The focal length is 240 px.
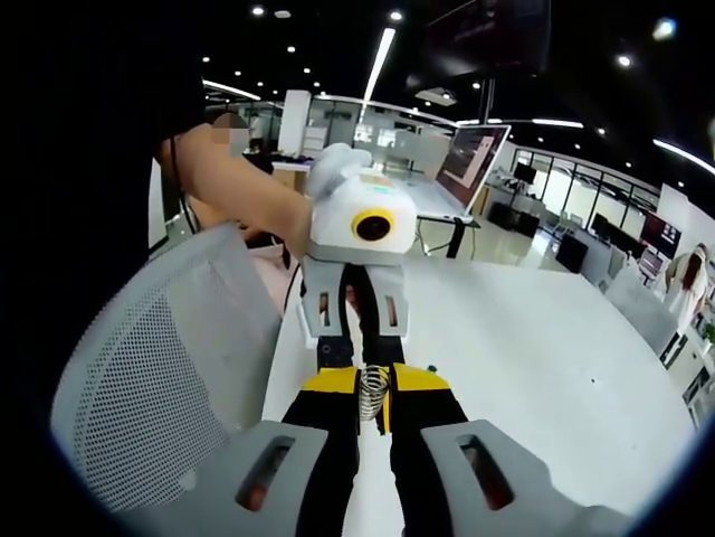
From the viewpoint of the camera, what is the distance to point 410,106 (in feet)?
15.321

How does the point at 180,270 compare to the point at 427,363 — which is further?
the point at 427,363

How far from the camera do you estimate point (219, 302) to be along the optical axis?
23.3 cm

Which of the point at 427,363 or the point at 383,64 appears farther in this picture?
the point at 383,64

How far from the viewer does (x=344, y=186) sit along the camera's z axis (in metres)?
0.145

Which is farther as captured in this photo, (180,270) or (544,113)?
(544,113)

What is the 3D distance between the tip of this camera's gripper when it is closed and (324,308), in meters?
0.057

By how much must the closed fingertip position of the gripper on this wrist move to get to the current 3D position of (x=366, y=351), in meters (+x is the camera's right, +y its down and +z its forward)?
(-0.005, 0.002, 0.038)

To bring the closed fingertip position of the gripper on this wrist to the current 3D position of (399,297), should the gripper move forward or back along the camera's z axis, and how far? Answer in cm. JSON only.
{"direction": "forward", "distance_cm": 5.3}

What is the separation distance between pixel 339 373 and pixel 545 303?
68.0cm

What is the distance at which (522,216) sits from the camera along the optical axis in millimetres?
4069

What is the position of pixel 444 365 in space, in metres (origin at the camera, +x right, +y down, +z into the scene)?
(0.115, 0.153, 0.322)

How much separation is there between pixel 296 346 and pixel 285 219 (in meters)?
0.184

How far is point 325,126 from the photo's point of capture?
475.8 centimetres

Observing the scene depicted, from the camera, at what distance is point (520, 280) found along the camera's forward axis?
2.101 ft

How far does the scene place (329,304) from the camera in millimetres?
161

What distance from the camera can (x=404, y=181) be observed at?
30.39 inches

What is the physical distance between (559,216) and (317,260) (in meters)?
5.852

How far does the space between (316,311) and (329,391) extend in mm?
77

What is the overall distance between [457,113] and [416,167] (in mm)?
1798

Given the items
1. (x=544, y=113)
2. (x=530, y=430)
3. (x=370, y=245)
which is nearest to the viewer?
(x=370, y=245)

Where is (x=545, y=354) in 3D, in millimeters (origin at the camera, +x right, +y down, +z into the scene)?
(362, 183, 355)

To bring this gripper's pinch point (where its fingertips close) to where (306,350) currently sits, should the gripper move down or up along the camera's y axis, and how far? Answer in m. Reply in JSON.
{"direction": "down", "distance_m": 0.060}

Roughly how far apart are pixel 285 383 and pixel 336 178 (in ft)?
0.802

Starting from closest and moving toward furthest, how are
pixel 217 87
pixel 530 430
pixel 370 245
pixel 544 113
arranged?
1. pixel 370 245
2. pixel 530 430
3. pixel 544 113
4. pixel 217 87

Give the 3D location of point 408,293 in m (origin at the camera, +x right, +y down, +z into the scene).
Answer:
(0.083, 0.061, 0.480)

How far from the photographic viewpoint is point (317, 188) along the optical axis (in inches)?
6.17
